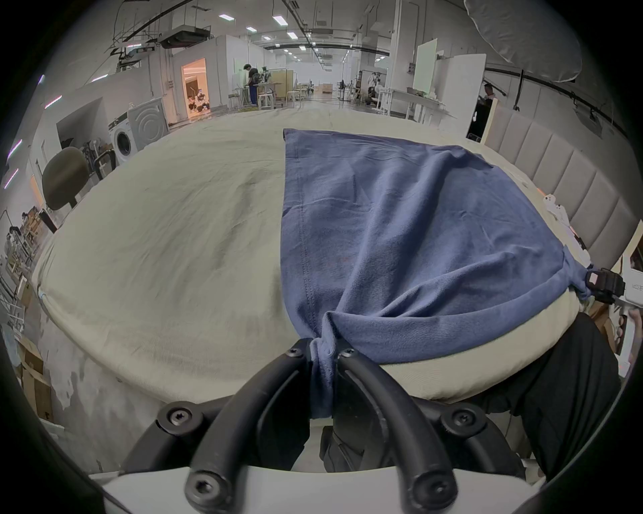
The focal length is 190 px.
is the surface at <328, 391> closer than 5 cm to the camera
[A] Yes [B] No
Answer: B
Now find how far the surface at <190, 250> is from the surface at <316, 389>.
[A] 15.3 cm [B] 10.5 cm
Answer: A
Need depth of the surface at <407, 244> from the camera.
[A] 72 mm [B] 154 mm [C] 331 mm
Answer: B
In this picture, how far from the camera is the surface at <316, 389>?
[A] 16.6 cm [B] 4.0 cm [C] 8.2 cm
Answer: C
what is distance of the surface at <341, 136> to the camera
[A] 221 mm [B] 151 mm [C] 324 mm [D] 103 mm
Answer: C
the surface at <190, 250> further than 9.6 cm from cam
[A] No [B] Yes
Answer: B
